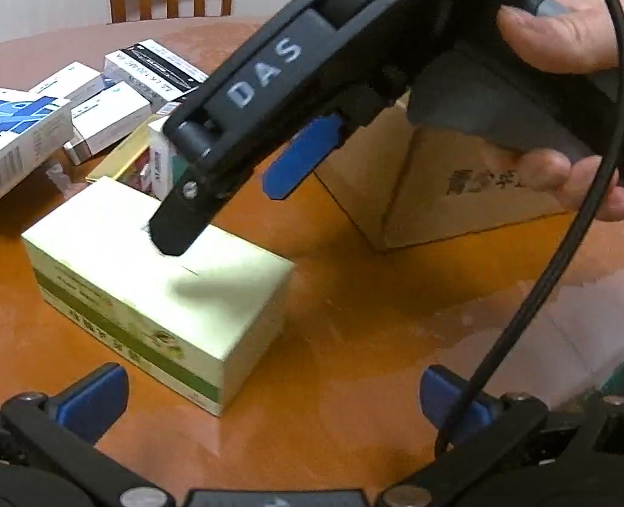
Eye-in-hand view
How far from the camera would you say pixel (194,436) is?
a) 423 mm
b) 294 mm
c) 205 mm
c)
Pixel (582,381) or pixel (488,50), which one's closer?
a) pixel (582,381)
b) pixel (488,50)
b)
What is the true 3D distance from pixel (171,235) to pixel (194,436)?
a) 105 mm
b) 13 mm
c) 52 mm
d) 25 mm
a)
how far is pixel (241,66) from pixel (488,50) in real life
a) 18 mm
b) 84 mm
c) 39 mm
d) 178 mm
b)
Estimate, in the real 3D scene, the distance from pixel (484,233) to pixel (231,408).
a) 263 mm
b) 373 mm
a)
Pixel (171,235) closer than pixel (231,408)?
a) Yes
b) No
a)
